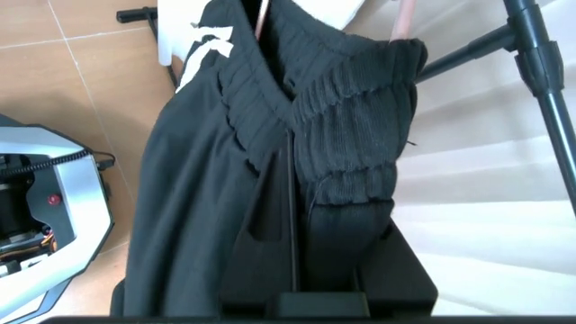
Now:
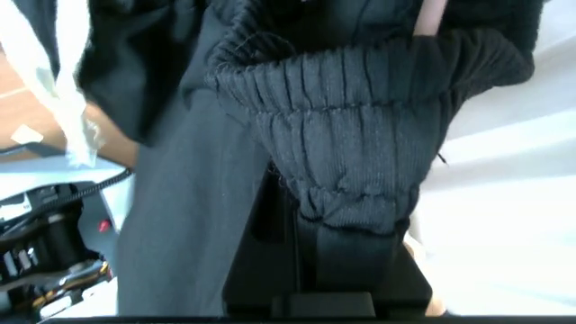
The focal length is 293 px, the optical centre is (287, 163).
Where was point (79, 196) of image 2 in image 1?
[31, 169]
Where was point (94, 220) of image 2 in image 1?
[45, 194]
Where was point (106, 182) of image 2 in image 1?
[62, 158]
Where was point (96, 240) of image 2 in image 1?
[44, 213]
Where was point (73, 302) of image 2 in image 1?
[9, 272]
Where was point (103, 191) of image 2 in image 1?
[57, 166]
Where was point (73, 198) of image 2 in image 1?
[23, 170]
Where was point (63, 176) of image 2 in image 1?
[14, 147]
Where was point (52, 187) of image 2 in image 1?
[2, 157]
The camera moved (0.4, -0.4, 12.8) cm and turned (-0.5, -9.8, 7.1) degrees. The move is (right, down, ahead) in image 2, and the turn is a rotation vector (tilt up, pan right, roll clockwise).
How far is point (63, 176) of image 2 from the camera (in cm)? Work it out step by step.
In image 1: (14, 147)
Lens distortion: too large to triangulate
Depth ≈ 78.6 cm
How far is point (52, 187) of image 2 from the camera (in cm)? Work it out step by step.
In image 1: (2, 157)
Lens distortion: small
Without the rotation = (2, 157) rotated by (0.5, 9.8, -7.1) degrees = (87, 183)
Disparity in x = 87 - 52 = 35 px
Pixels from centre = 87 - 287 = -200 px
Depth = (focal length × move right - pixels from centre × move ahead) / disparity = (293 × 0.4 - (-200) × 12.8) / 35 = (117.2 - (-2560)) / 35 = 2677.2 / 35 = 76.5 cm
